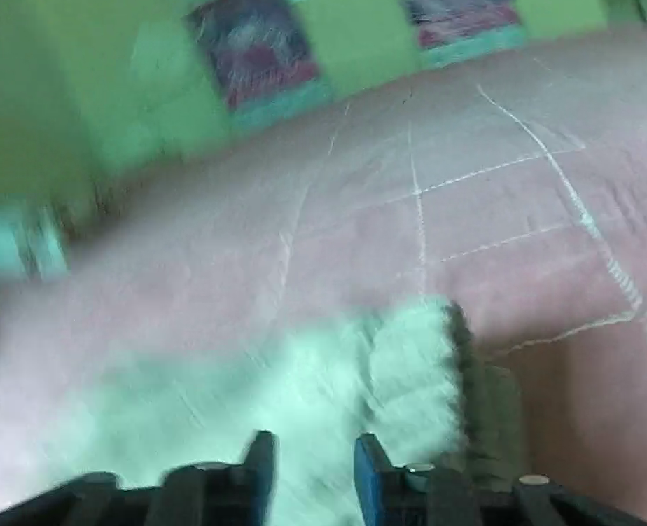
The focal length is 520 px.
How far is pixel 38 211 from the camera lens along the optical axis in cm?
102.2

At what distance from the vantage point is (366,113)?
3.123ft

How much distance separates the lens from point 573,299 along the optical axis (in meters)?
0.298

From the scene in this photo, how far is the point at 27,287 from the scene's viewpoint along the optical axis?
851 mm

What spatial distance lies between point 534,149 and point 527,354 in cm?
33.2

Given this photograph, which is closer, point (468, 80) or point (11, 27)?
point (468, 80)

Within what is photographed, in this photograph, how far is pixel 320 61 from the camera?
1.845 m

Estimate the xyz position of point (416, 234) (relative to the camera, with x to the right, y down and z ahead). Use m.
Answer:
(0.081, -0.025, 0.455)

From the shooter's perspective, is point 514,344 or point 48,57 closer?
point 514,344

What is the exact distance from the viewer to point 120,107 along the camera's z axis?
198.6 cm

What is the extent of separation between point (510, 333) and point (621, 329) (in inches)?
2.64

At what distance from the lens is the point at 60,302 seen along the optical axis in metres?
0.691

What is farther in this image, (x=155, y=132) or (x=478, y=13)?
(x=155, y=132)

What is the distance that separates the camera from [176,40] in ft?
6.044

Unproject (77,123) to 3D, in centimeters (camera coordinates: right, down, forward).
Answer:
(-101.4, -60.4, 196.3)

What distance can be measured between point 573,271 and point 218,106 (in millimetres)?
1837

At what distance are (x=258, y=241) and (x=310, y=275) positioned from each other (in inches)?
5.38
